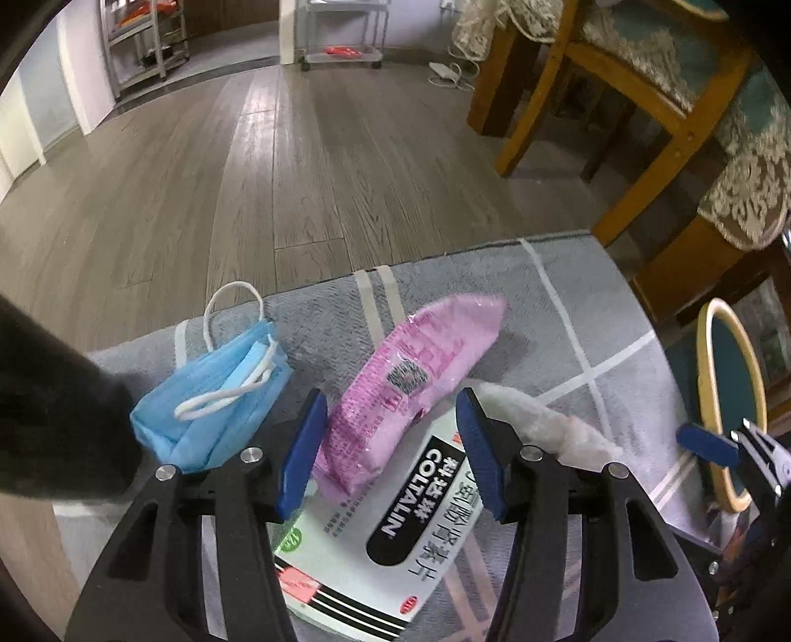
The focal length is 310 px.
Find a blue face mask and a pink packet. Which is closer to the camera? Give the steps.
Blue face mask: at (204, 413), depth ≈ 10.5 cm
Pink packet: at (432, 350), depth ≈ 12.7 cm
Comparison: 10.5 < 12.7
Answer: blue face mask
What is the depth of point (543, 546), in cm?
4.3
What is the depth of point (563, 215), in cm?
63.5
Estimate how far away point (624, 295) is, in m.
0.213
